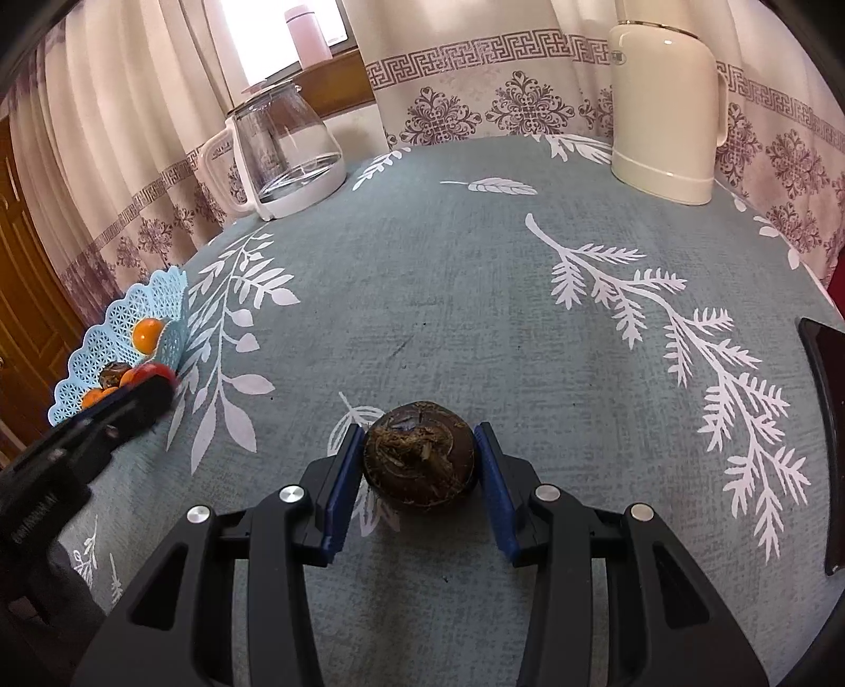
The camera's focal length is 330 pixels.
The real width of the dark brown round fruit seen at (418, 449) is roughly 3.8 centimetres.
Out of the kettle seen at (289, 160) and the dark brown round fruit seen at (418, 449), closest to the camera is the dark brown round fruit.
A string stretched from the kettle seen at (289, 160) to the dark brown round fruit seen at (418, 449) would measure 45.2 centimetres.
